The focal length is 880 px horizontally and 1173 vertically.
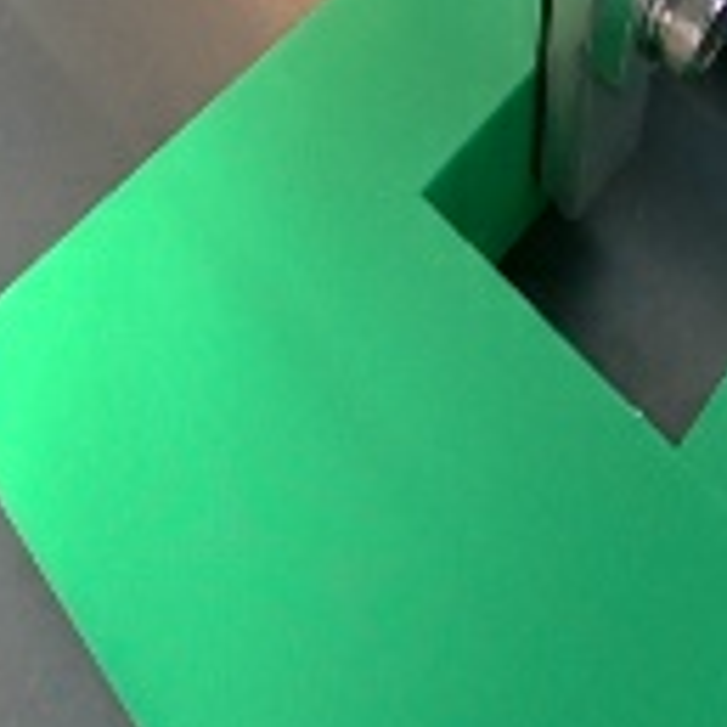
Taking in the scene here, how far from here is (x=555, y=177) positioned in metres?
0.147

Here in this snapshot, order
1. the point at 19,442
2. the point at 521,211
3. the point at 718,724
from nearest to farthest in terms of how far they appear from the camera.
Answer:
1. the point at 718,724
2. the point at 19,442
3. the point at 521,211

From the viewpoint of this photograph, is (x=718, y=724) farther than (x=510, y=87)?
No

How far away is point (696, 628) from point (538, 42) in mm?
69

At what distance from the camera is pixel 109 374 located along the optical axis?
11.7cm

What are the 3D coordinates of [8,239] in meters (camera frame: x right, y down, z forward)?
(-0.062, -0.017, 0.161)

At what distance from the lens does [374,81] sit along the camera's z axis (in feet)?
0.435

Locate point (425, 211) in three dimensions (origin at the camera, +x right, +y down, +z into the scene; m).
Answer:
(0.009, -0.016, 0.121)

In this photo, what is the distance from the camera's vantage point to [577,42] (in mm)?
121

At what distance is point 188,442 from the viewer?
112 millimetres

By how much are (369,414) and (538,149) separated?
5.6 cm

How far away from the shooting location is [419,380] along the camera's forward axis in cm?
11.1

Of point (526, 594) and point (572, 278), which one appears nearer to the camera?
point (526, 594)

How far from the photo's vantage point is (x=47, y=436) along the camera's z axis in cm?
11.4

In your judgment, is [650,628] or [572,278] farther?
[572,278]

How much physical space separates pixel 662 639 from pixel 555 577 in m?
0.013

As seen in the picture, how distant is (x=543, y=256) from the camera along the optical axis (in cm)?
15.2

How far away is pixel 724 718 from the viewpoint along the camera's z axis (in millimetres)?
91

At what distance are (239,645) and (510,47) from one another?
7.6 centimetres

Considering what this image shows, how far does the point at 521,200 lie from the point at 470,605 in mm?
67

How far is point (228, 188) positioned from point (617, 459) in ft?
0.200

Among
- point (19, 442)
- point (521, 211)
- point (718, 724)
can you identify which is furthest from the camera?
point (521, 211)

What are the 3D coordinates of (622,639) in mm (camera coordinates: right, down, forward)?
(28, 23, 96)
